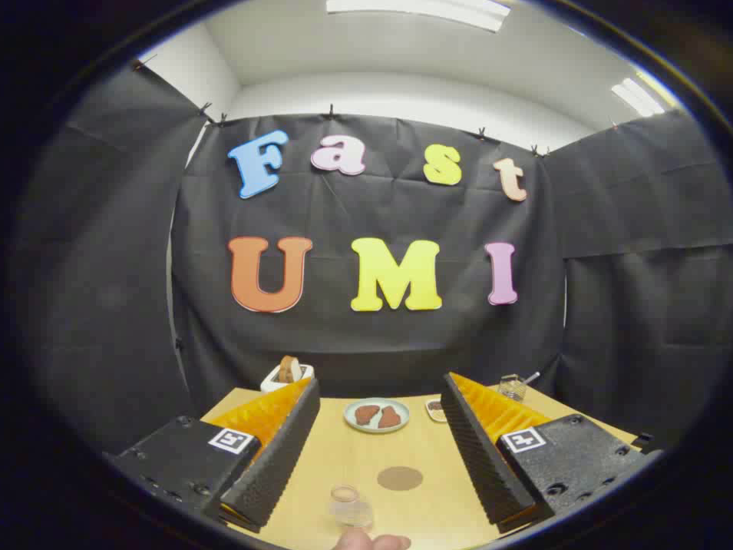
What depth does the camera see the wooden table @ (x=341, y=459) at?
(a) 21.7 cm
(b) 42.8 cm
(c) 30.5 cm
(b)
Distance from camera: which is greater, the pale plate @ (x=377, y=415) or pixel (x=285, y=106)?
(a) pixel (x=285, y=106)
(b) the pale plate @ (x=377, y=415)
(a)
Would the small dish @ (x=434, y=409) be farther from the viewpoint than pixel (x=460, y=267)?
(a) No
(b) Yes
(a)
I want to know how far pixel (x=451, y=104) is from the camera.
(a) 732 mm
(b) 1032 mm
(b)
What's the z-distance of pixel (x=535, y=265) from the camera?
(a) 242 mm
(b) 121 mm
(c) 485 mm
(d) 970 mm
(d)
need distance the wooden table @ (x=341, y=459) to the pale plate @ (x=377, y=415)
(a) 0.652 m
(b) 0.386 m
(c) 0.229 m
(c)
